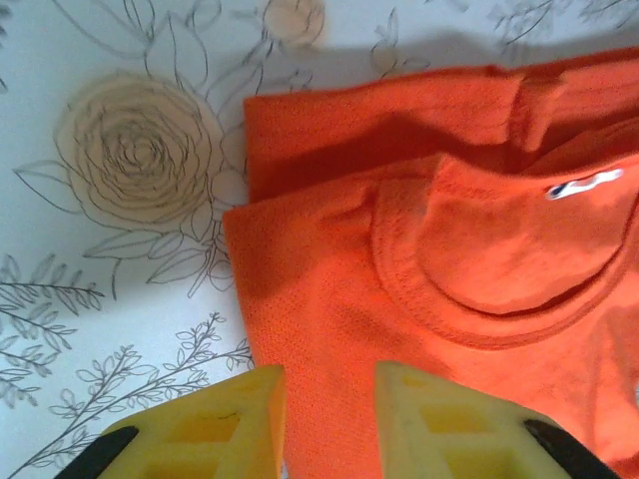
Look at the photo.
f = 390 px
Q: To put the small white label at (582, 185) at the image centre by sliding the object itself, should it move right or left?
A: left
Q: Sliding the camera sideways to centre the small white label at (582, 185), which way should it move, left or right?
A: right
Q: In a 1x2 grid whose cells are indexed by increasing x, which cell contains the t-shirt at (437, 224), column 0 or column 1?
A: column 1
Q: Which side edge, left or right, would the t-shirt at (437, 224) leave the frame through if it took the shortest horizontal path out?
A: right
